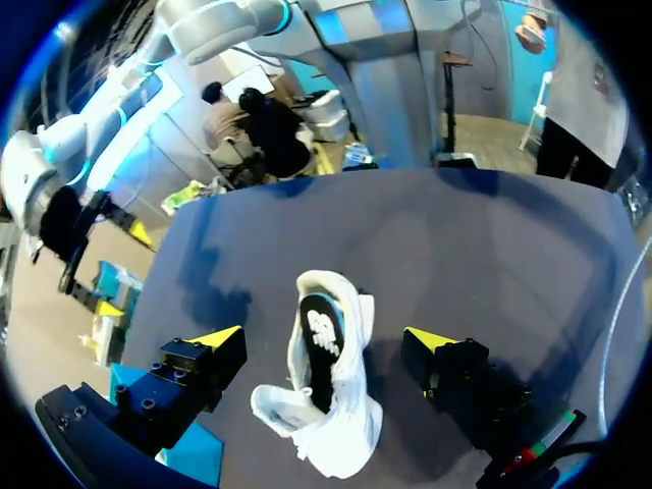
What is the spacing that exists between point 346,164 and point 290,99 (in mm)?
1894

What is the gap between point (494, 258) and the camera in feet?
0.877

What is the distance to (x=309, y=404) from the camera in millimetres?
187

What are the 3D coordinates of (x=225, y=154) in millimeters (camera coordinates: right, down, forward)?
(-889, -856, 1664)

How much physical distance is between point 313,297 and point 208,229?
51.2cm

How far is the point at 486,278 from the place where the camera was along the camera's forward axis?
0.260m

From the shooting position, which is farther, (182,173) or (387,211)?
(182,173)

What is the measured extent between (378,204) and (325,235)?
12.1 centimetres

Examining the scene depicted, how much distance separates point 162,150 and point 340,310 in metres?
2.127

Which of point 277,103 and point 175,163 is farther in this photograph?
point 175,163

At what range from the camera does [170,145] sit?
4.656 feet

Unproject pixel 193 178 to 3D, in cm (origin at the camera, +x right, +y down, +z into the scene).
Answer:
(-129.2, -69.5, 175.8)

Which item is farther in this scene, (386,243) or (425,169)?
(425,169)

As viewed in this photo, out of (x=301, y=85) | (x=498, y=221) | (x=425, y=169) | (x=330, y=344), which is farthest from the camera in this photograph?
(x=301, y=85)

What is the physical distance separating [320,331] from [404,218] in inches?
9.80

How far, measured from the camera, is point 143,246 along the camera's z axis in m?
1.536

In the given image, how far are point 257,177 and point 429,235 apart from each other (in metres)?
1.945

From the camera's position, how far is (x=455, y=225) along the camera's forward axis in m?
0.321

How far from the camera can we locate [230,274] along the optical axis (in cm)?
46.2

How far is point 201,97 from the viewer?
134.2 centimetres

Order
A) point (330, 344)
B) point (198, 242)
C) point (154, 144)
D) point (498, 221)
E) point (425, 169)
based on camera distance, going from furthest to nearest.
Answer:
1. point (154, 144)
2. point (198, 242)
3. point (425, 169)
4. point (498, 221)
5. point (330, 344)

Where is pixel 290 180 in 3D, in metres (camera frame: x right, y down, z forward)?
(-0.089, -0.183, 0.551)

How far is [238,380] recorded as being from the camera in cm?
32.3
